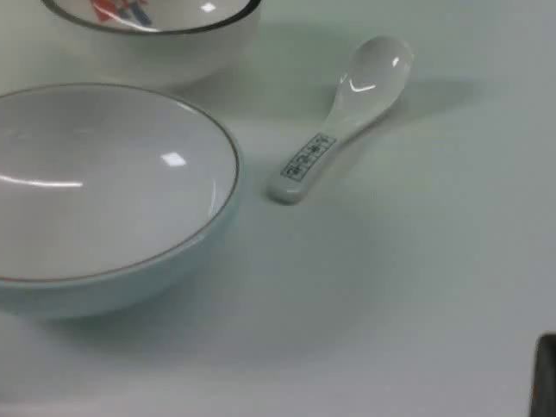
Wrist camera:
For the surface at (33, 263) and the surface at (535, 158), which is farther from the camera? surface at (535, 158)
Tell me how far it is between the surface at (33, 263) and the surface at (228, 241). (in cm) 7.9
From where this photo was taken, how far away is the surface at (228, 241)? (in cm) 34.6
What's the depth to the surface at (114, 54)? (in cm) 38.9
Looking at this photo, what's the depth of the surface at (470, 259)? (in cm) 33.9
